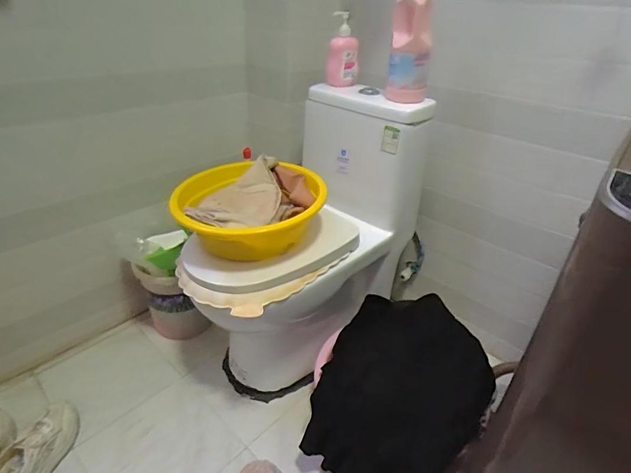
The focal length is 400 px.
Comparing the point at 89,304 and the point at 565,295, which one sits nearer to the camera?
the point at 565,295

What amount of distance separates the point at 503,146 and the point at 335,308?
24.75 inches

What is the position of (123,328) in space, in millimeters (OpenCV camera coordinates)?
(-624, 299, 1289)

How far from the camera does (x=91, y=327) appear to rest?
124.3cm

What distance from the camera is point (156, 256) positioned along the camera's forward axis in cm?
98.6

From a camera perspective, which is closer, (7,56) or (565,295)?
(565,295)

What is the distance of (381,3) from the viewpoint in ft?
4.108

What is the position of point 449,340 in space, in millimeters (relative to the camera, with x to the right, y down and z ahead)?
(314, 245, 930)

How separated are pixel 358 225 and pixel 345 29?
0.524 meters

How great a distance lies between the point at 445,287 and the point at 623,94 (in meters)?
0.684

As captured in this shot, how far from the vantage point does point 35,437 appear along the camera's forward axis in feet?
2.927

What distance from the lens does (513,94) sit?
96.3 cm

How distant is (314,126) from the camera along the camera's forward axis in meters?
1.118

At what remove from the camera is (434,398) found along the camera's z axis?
0.872 metres

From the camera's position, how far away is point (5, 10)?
0.792 meters

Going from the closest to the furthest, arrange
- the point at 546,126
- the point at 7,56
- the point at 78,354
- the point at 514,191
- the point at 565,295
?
1. the point at 565,295
2. the point at 7,56
3. the point at 546,126
4. the point at 514,191
5. the point at 78,354

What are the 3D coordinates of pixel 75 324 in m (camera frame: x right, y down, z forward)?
(-0.737, 0.272, 1.218)

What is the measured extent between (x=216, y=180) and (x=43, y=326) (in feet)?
2.241

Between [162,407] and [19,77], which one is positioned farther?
[162,407]

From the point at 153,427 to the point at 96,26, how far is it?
1041mm

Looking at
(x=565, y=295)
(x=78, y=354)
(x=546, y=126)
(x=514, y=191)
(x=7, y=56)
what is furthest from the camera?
(x=78, y=354)

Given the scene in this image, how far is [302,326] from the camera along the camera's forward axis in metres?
1.092

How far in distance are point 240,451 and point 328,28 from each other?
1216 millimetres
